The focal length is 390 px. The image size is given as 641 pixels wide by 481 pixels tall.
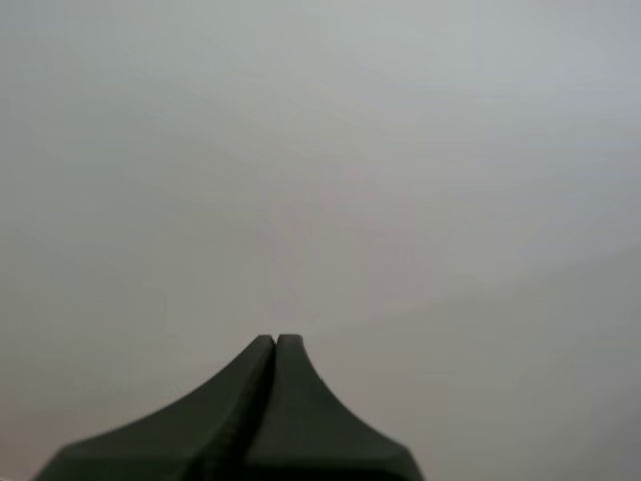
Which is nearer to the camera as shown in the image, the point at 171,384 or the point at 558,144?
the point at 558,144

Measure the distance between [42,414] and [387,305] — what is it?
409mm

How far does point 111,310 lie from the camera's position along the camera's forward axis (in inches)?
14.73

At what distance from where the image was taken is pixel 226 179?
319mm

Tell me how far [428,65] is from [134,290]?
31.7 centimetres

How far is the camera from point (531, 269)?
1.066 feet

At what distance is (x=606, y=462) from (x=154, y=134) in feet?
1.73

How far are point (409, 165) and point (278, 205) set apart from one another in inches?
4.32

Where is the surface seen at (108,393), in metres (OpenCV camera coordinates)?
(-0.231, 0.160, 0.414)

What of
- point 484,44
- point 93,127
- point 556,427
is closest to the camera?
point 484,44

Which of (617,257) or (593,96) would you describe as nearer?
(593,96)

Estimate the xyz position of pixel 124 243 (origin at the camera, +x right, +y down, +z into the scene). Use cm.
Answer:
(-17.8, -0.1, 34.7)

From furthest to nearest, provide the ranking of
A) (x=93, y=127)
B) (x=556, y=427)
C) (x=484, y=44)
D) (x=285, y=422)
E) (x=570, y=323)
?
(x=556, y=427) → (x=570, y=323) → (x=93, y=127) → (x=484, y=44) → (x=285, y=422)

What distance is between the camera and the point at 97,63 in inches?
11.64

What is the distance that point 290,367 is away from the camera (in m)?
0.09

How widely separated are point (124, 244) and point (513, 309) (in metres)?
0.35

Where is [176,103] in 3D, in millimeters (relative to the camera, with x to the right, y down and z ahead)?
(-114, -110, 301)

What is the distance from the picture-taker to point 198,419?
6.2cm

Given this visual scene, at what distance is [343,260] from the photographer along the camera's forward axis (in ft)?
1.10

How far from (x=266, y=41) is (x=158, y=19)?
0.08 meters

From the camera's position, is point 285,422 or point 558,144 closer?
point 285,422

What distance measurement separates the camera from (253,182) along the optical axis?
31.8 cm

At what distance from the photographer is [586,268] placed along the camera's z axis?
1.053 ft
